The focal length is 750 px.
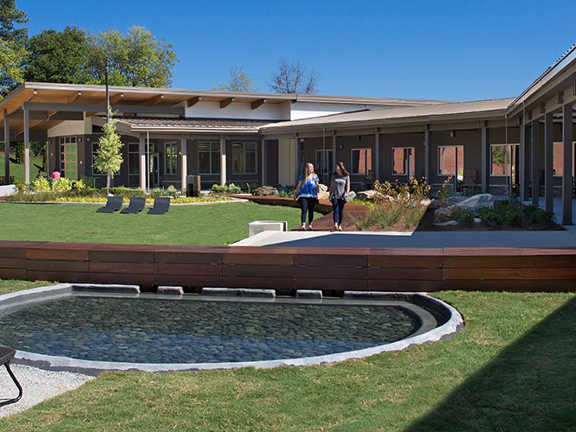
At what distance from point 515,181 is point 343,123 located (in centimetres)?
685

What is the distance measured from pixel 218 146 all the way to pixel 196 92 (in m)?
2.77

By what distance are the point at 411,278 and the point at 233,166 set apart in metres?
27.8

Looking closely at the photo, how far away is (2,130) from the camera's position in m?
42.5

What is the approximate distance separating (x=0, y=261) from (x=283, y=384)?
20.2 feet

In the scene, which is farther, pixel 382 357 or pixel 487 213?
pixel 487 213

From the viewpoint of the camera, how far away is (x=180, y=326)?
7.95 meters

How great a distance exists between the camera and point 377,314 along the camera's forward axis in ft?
27.5

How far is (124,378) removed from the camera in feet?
18.4

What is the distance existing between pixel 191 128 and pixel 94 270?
22774 millimetres

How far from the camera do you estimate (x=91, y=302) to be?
922 centimetres

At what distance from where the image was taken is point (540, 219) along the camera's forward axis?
15903 mm

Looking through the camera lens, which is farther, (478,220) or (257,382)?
(478,220)

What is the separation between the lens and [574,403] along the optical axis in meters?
4.85

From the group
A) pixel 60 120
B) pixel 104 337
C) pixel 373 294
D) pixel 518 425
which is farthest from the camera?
pixel 60 120

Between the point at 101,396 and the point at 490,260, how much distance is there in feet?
17.2

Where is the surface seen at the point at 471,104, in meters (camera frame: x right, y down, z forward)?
(6.72, -4.06, 27.57)

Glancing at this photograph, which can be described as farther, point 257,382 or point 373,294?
point 373,294

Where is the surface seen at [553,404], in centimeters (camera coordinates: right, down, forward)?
(169, 120, 482)

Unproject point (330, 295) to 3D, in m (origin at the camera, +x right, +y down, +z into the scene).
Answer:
(0.53, 0.99, 9.34)

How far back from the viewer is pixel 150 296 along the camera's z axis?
9.49 metres

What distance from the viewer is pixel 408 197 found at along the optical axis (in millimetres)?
18074

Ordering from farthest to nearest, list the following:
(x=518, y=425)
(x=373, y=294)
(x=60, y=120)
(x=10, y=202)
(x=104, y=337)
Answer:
(x=60, y=120), (x=10, y=202), (x=373, y=294), (x=104, y=337), (x=518, y=425)
